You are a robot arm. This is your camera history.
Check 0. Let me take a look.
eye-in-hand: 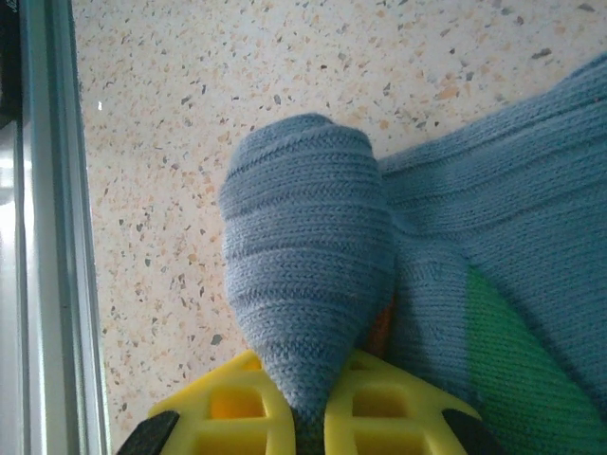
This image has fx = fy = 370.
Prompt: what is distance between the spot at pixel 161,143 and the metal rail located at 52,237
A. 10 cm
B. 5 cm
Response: A. 10 cm

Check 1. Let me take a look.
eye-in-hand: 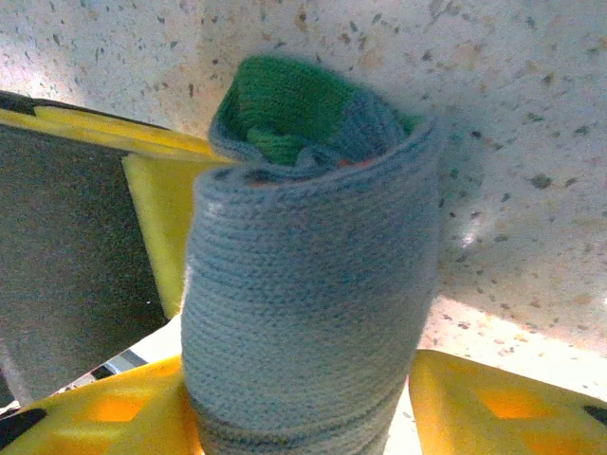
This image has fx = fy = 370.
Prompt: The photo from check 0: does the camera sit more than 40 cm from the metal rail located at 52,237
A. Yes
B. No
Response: B. No

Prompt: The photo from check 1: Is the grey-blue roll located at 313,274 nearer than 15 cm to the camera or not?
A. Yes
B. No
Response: A. Yes

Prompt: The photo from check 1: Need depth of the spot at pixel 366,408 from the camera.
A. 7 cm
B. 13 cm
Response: A. 7 cm

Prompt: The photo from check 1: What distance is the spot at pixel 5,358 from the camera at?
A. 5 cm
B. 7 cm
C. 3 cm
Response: B. 7 cm

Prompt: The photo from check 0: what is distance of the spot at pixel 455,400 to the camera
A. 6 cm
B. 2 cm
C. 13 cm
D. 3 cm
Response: A. 6 cm

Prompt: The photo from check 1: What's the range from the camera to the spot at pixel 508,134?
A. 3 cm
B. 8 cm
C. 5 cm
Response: B. 8 cm

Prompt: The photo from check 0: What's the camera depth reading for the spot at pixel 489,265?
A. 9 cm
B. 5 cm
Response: A. 9 cm

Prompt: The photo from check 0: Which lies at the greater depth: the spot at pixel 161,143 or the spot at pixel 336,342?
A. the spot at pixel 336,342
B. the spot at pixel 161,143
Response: B. the spot at pixel 161,143

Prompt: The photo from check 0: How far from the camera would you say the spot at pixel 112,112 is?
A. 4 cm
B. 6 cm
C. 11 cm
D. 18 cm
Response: D. 18 cm

